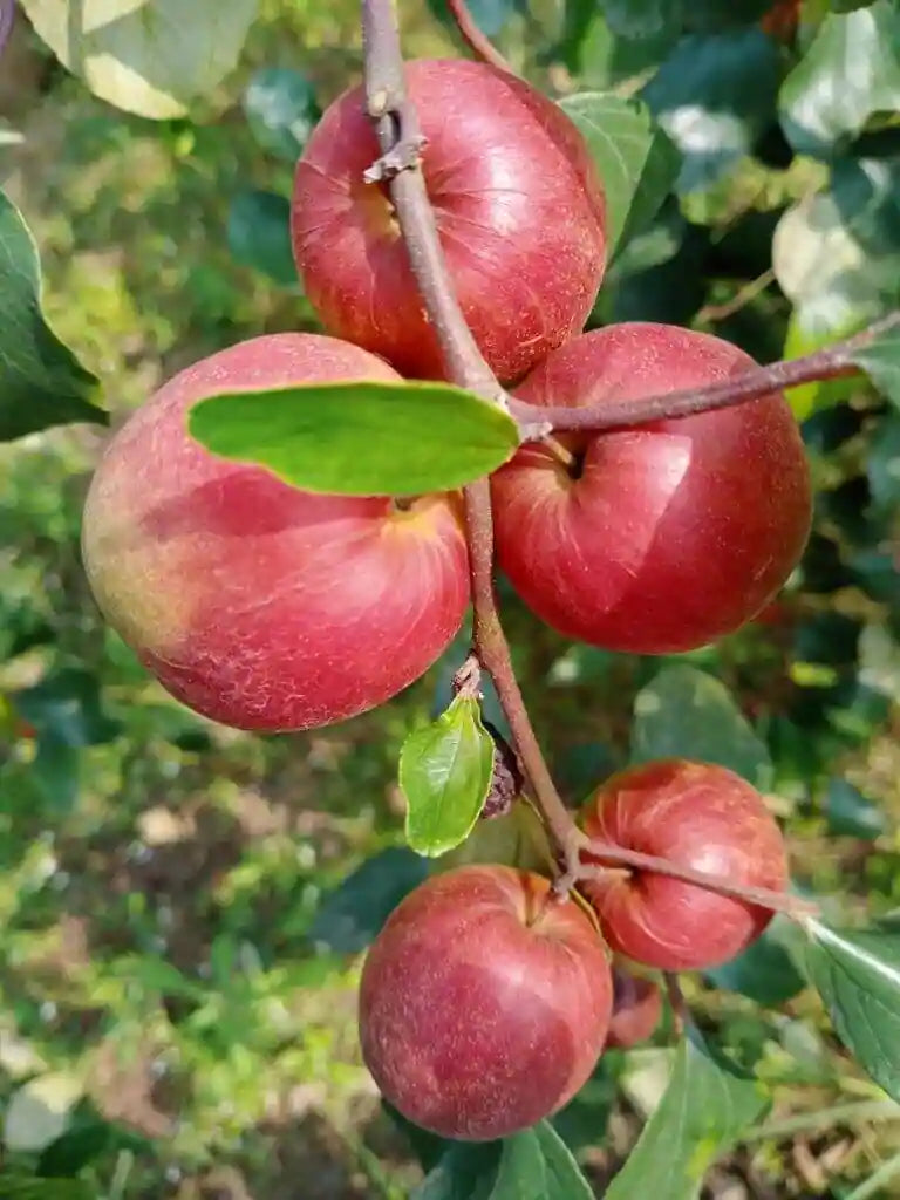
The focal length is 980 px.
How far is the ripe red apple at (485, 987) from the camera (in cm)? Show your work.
Edge pixels: (485, 865), (485, 1141)
Real span ≈ 3.8 cm
Apparent span = 1141 - 865 = 276 px
Distance from the camera = focal length · real span / apparent span = 980 · 3.8 / 276 = 13.5 cm
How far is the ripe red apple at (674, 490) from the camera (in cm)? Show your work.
Edge pixels: (651, 323), (651, 655)
Real span ≈ 3.8 cm
Apparent span = 655 - 323 = 332 px
Distance from the camera = focal length · real span / apparent span = 980 · 3.8 / 332 = 11.2 cm
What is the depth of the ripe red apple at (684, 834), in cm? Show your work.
Edge pixels: (682, 760), (682, 972)
Real span ≈ 3.2 cm
Apparent span = 972 - 760 = 212 px
Distance from the camera = focal length · real span / apparent span = 980 · 3.2 / 212 = 14.8 cm
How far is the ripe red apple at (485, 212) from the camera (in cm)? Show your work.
Edge pixels: (439, 60), (439, 380)
Real span ≈ 3.8 cm
Apparent span = 380 - 60 = 320 px
Distance from the camera = focal length · real span / apparent span = 980 · 3.8 / 320 = 11.6 cm
